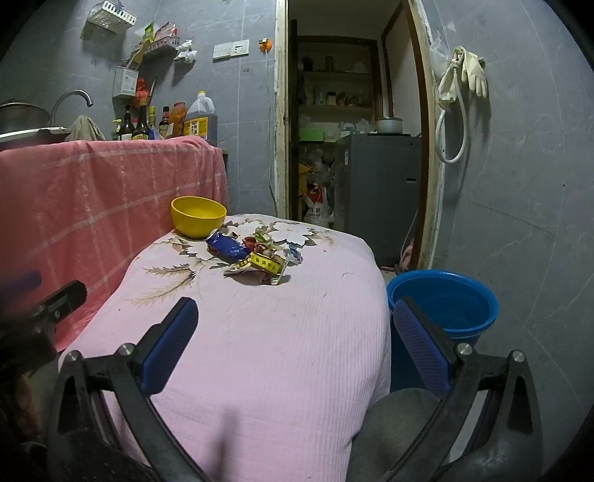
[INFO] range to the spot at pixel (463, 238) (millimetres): 819
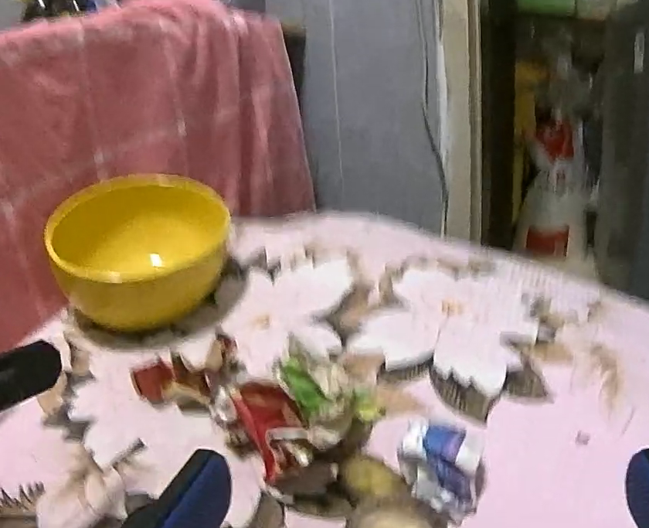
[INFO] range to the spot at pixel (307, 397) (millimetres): 210
